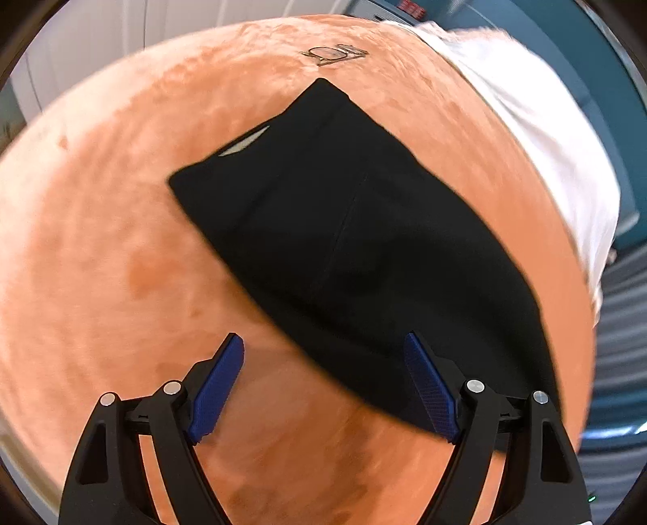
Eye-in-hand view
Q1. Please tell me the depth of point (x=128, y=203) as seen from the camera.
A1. around 11.8 cm

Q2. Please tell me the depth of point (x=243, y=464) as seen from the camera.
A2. around 10.5 cm

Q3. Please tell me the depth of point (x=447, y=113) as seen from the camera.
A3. around 34.9 cm

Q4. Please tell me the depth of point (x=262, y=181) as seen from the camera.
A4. around 14.4 cm

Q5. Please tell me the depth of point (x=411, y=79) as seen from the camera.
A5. around 33.5 cm

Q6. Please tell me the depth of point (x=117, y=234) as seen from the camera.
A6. around 11.1 cm

